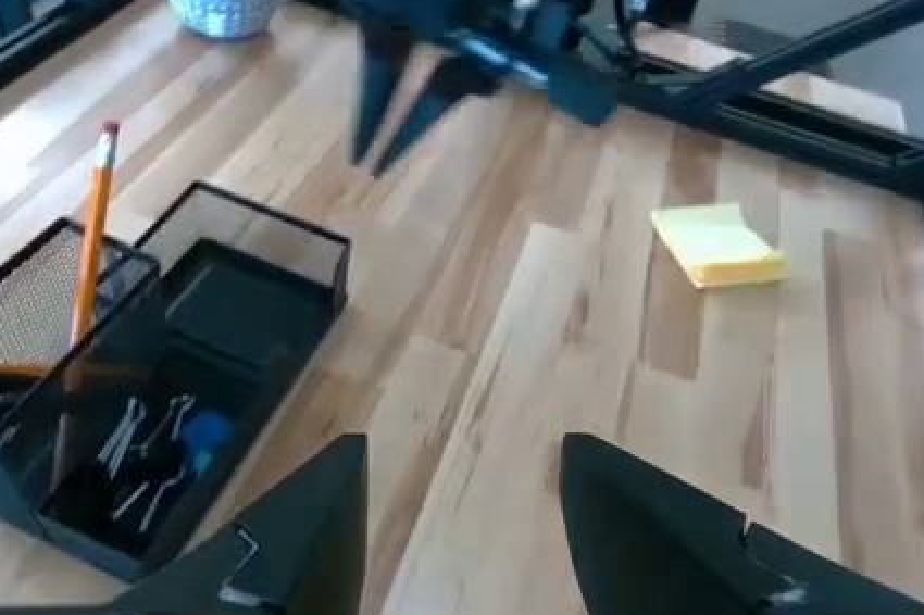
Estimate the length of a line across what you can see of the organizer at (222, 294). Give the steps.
True span: about 14.2 cm
Edges: (3, 267), (255, 437)
Span in pixels = sqrt((255 - 3)^2 + (437 - 267)^2) = 304 px
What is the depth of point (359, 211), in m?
0.508
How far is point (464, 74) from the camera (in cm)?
36.4
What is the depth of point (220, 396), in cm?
36.1
